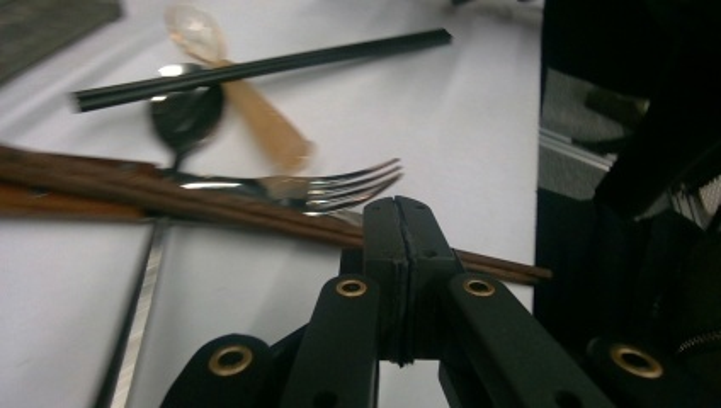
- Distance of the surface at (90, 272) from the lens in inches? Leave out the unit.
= 5.4
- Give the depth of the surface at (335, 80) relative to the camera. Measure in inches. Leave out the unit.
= 8.9
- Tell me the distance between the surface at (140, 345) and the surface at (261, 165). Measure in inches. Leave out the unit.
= 3.5
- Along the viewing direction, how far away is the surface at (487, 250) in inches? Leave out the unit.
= 6.9
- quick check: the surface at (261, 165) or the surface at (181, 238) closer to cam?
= surface at (181, 238)
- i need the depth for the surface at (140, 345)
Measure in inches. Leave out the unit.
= 5.0
